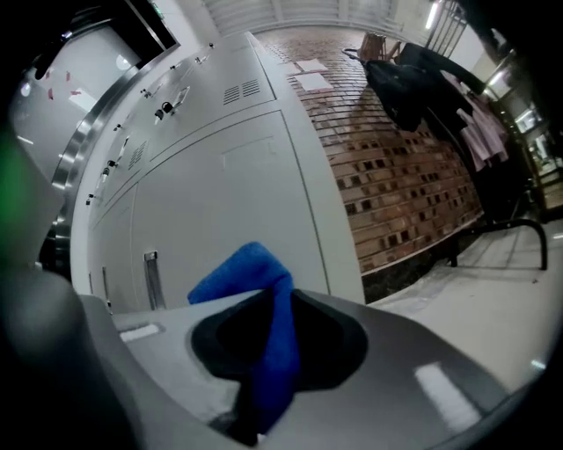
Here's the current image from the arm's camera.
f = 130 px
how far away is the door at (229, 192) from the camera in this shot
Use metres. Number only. 0.136
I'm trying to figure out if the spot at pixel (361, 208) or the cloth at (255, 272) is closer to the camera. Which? cloth at (255, 272)
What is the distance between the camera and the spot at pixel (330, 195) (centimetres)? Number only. 11.9
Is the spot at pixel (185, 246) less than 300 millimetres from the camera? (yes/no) yes
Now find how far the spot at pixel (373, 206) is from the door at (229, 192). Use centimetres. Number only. 61.1
